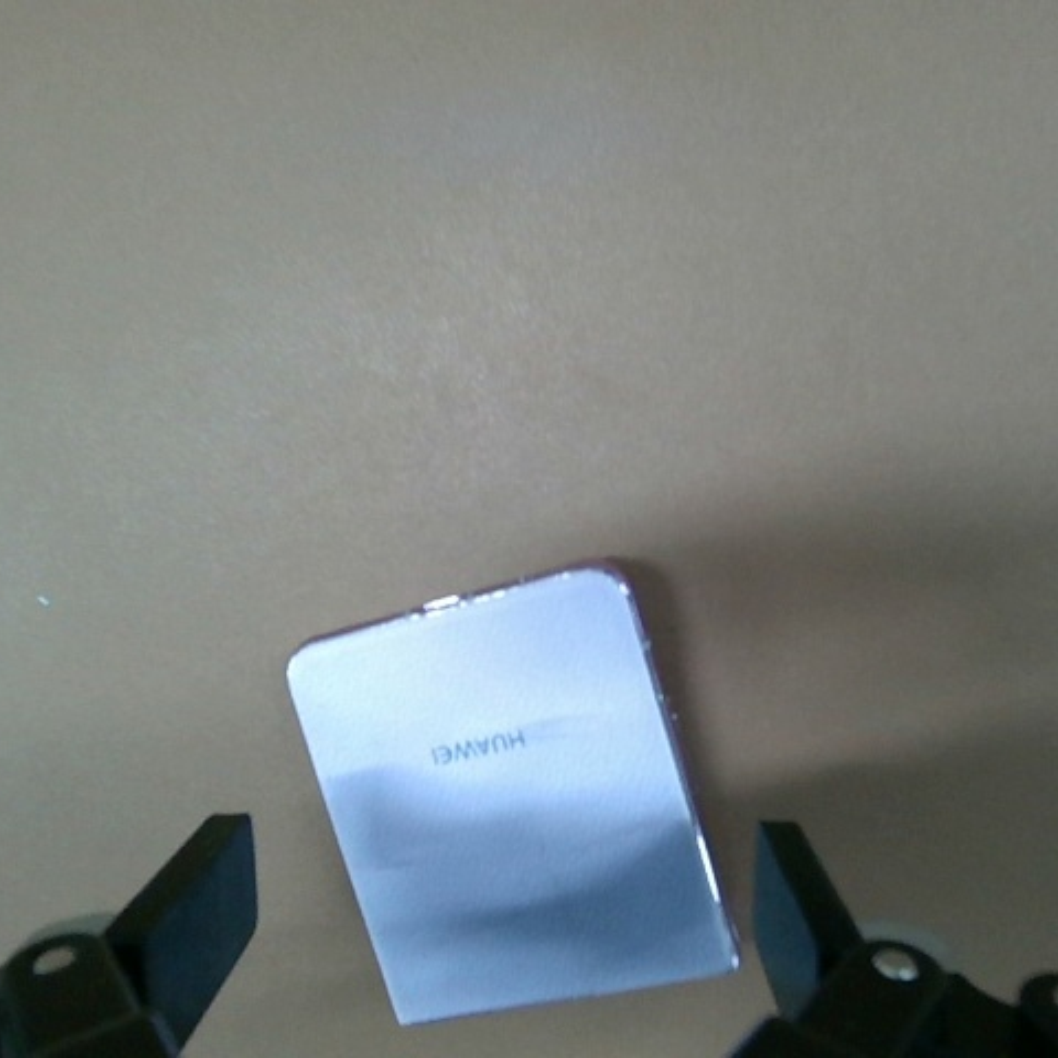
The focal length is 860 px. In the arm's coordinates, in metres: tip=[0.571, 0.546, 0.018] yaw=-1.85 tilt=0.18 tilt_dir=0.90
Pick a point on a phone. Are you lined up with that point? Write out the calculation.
Phone: pixel (516, 787)
Going straight down, the gripper lands at: (523, 825)
Error right in the picture ≈ -0.001 m
Error up in the picture ≈ 0.008 m
Picture right, in the arm's axes = (cos(yaw), sin(yaw)) = (cos(-1.85), sin(-1.85)) = (-0.276, -0.961)
Picture up, in the arm's axes = (-sin(yaw), cos(yaw)) = (0.961, -0.276)
Move = error right × picture right + error up × picture up = -0.001 × (-0.276, -0.961) + 0.008 × (0.961, -0.276) = (0.008, -0.001) m
New position = tip + move = (0.571, 0.546) + (0.008, -0.001) = (0.579, 0.545) m
Distance to move = √(0.008² + (-0.001)²) = 0.008 m
Lined up (within 0.02 m)? 0.008 < 0.02, so yes
